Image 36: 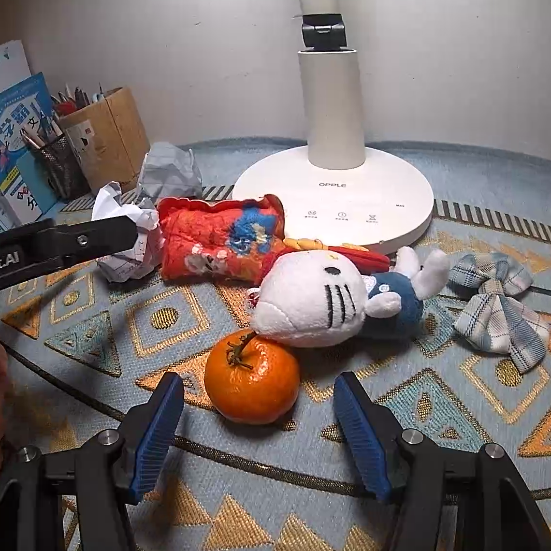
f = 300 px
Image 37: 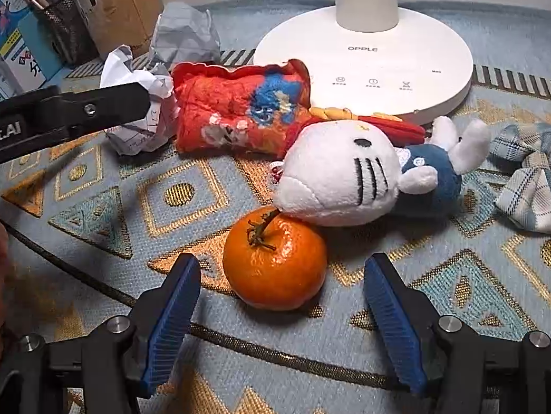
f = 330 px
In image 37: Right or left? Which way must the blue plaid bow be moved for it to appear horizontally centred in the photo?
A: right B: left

B

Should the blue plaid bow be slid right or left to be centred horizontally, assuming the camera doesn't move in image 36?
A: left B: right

A

